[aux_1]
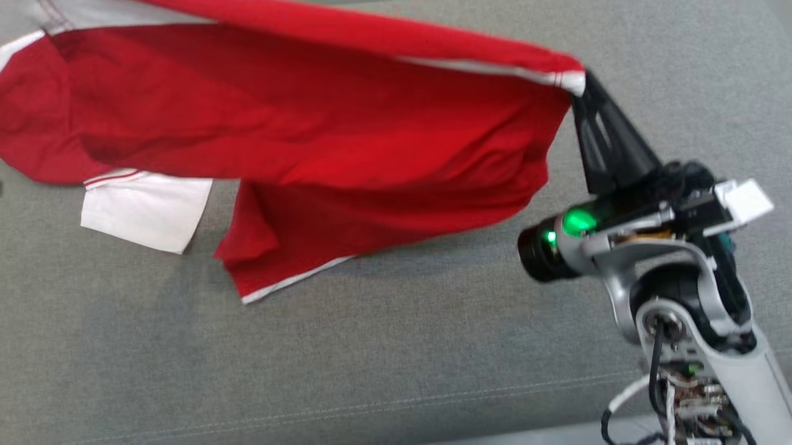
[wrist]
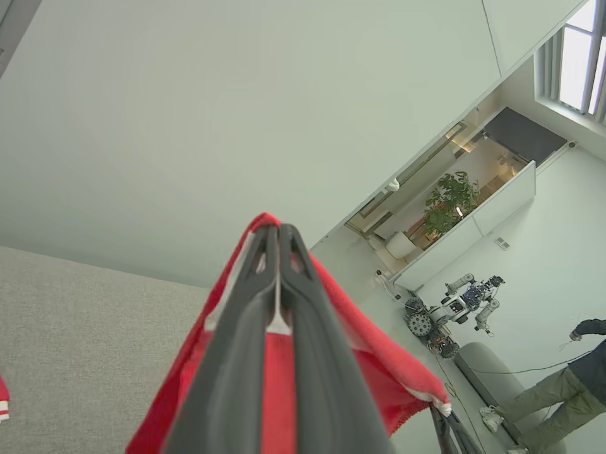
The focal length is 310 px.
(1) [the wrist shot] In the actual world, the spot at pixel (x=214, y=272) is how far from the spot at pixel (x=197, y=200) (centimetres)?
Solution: Around 30.1 cm
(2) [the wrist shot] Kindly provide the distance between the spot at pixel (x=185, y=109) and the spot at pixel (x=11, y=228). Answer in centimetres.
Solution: Around 45.5 cm
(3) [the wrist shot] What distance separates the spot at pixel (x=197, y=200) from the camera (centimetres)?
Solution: Around 73.8 cm
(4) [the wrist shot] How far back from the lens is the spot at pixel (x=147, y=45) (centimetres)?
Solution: Around 47.4 cm
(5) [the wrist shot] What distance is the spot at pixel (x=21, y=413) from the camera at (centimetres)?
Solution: Around 24.2 cm
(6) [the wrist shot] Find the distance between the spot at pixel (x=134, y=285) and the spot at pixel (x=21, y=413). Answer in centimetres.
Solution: Around 23.1 cm
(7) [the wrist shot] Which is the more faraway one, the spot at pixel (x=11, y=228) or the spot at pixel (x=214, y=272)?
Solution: The spot at pixel (x=214, y=272)
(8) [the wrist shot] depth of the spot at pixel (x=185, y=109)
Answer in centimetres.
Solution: Around 57.6 cm
